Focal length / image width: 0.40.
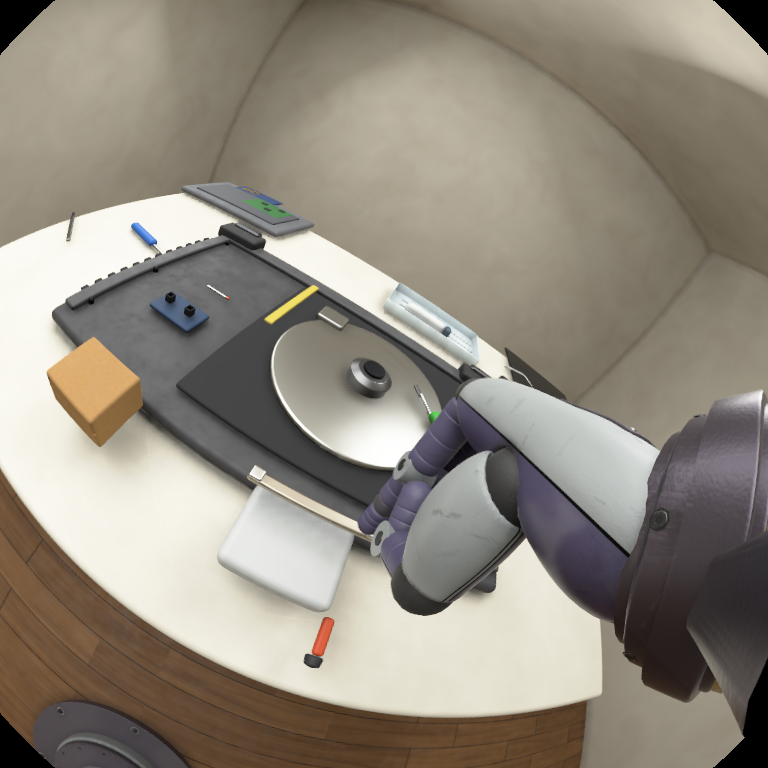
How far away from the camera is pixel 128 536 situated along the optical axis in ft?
0.718

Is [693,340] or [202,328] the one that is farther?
[693,340]

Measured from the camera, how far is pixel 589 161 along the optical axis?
5.068 ft

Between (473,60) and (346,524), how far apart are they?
2.890 m

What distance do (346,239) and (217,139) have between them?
66.66 inches

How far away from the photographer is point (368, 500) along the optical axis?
38.1 cm

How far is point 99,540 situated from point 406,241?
8.393 feet

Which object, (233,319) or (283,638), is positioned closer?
(283,638)

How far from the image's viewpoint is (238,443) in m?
0.350

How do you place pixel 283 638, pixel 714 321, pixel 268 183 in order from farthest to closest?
pixel 268 183 → pixel 714 321 → pixel 283 638

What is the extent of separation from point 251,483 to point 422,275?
2411 millimetres

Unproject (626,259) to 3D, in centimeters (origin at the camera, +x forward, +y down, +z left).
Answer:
(187.7, -106.7, -207.9)

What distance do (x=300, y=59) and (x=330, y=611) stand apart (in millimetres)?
3333

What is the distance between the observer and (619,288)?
6.668 ft

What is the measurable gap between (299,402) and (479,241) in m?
2.291

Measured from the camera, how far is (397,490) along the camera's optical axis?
150mm

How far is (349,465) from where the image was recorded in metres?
0.405

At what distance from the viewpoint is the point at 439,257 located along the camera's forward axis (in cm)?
233.3

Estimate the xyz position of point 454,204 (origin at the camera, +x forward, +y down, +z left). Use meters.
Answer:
(2.059, -1.405, -0.552)

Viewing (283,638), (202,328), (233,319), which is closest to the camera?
(283,638)

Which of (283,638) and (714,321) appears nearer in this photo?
(283,638)

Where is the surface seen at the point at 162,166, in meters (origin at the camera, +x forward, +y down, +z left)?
(1.568, -1.782, 1.815)

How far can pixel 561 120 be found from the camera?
1.423 metres
